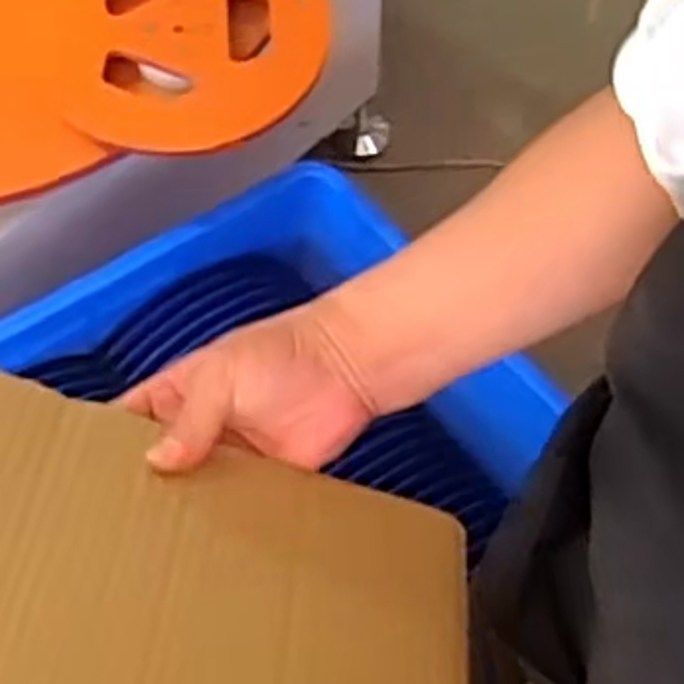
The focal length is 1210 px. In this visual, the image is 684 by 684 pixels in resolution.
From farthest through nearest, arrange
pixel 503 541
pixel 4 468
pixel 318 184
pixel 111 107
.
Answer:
pixel 318 184, pixel 111 107, pixel 503 541, pixel 4 468

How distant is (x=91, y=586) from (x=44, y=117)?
0.693 meters

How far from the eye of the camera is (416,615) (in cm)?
52.9

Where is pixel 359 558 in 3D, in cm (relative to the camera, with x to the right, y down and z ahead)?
(0.8, 9.7, 53.8)

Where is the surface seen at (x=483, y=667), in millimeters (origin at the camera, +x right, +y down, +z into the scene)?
(68, 156, 579)

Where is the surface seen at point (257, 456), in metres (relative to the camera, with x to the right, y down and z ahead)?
(-0.039, 0.053, 0.553)

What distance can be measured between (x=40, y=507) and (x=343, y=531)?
0.444 feet

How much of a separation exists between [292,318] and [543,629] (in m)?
0.177

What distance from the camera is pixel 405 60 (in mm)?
1745

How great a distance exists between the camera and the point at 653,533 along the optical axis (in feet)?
1.149

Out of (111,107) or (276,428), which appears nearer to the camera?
(276,428)

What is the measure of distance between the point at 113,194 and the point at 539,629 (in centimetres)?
84.1

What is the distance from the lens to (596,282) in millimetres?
509

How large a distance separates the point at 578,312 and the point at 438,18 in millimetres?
1348

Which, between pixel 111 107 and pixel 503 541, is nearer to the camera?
pixel 503 541

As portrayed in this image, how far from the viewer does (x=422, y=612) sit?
532 mm

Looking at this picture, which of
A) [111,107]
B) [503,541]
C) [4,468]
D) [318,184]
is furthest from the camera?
[318,184]

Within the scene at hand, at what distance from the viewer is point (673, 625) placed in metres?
0.333

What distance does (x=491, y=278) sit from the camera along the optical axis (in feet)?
1.687

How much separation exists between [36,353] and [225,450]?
0.594m

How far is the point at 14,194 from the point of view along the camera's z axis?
1.078m

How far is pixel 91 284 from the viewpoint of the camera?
1114mm
